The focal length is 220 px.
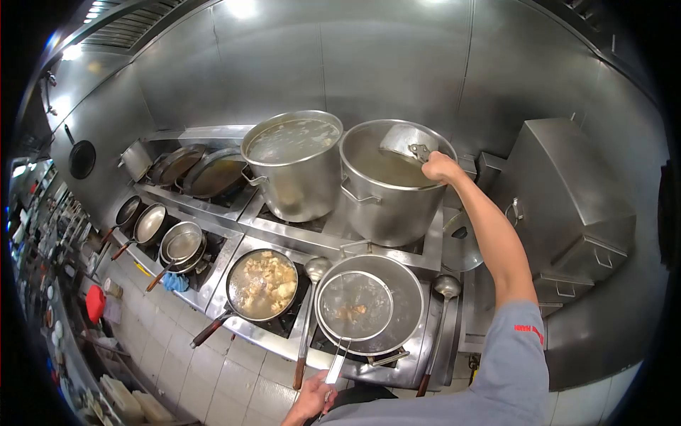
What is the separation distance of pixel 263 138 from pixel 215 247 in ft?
1.899

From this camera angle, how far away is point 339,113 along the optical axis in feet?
2.827

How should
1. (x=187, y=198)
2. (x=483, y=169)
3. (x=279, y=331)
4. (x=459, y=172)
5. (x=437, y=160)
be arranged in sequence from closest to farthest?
(x=459, y=172) → (x=437, y=160) → (x=279, y=331) → (x=483, y=169) → (x=187, y=198)

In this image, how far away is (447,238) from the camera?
2.803 feet

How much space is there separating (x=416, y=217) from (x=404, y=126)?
0.968ft

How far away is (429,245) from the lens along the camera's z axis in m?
0.772

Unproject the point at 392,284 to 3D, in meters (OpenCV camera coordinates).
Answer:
(0.160, 0.228, 0.671)

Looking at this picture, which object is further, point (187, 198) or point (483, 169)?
point (187, 198)

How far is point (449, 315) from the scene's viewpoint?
66.9 centimetres

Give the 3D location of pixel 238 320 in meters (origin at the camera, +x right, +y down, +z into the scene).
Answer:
(-0.409, 0.414, 0.707)

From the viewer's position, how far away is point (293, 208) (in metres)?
0.827

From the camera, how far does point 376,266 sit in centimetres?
66.5

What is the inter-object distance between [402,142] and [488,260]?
409mm

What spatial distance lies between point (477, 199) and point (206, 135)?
1383 millimetres

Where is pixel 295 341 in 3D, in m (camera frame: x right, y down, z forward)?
(-0.166, 0.444, 0.659)

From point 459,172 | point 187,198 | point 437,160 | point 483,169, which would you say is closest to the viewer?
point 459,172

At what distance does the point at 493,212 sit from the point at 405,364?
0.592 m

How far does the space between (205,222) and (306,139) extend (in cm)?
72.1

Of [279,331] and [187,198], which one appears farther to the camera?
[187,198]

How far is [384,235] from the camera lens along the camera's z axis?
0.782 m

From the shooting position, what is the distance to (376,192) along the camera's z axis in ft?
1.896

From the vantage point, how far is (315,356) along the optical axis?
0.637 meters

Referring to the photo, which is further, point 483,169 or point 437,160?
point 483,169
